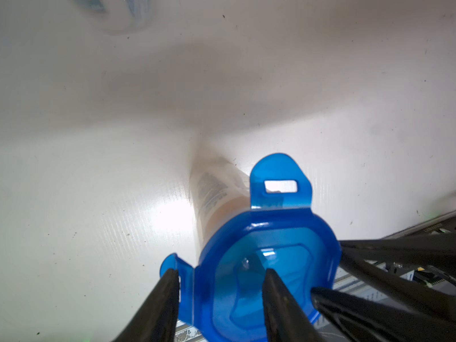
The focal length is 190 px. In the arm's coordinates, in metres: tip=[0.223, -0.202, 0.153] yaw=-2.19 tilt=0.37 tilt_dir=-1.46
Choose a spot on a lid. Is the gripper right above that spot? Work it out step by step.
Lid: at (277, 236)
Where the gripper would land: (221, 278)
Offset right in the image ≈ 0.029 m
Offset up in the image ≈ 0.018 m
Image right, in the arm's axes = (cos(yaw), sin(yaw)) = (cos(-2.19), sin(-2.19)) = (-0.580, -0.814)
Image up, in the arm's axes = (-sin(yaw), cos(yaw)) = (0.814, -0.580)
Move = offset right · image right + offset up · image up = 0.029 · (-0.580, -0.814) + 0.018 · (0.814, -0.580) = (-0.002, -0.034) m
New position = tip + move = (0.223, -0.202) + (-0.002, -0.034) = (0.221, -0.236) m
Length of the move = √((-0.002)² + (-0.034)²) = 0.034 m
Lined up (within 0.02 m)? 0.034 ≥ 0.02, so no
